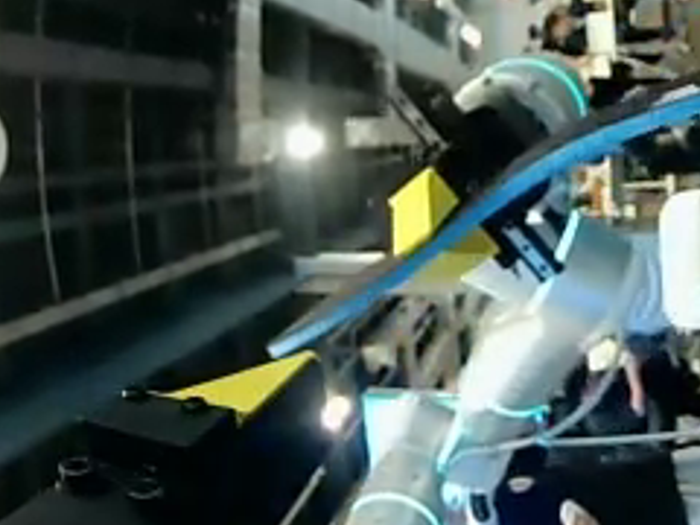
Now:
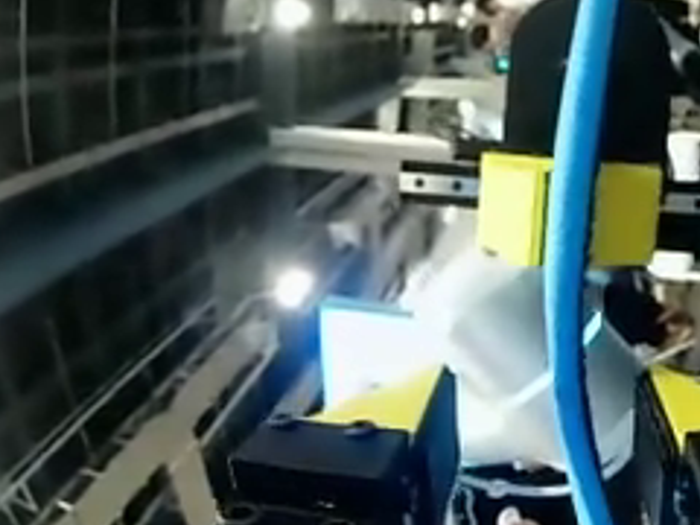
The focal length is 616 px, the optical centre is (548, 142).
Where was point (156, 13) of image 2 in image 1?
[170, 148]
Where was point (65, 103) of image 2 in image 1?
[88, 240]
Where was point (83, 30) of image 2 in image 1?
[100, 167]
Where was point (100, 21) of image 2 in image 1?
[116, 158]
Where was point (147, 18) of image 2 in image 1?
[162, 154]
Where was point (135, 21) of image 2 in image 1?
[150, 157]
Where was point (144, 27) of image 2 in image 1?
[159, 163]
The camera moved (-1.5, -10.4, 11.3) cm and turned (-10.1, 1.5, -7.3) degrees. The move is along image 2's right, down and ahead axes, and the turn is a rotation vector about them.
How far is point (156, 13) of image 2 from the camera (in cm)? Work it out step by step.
Same point in image 1: (170, 148)
Lens distortion: too large to triangulate
Depth ≈ 446.0 cm
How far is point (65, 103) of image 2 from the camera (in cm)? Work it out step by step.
Same point in image 1: (88, 240)
Lens distortion: too large to triangulate
Depth ≈ 353.5 cm
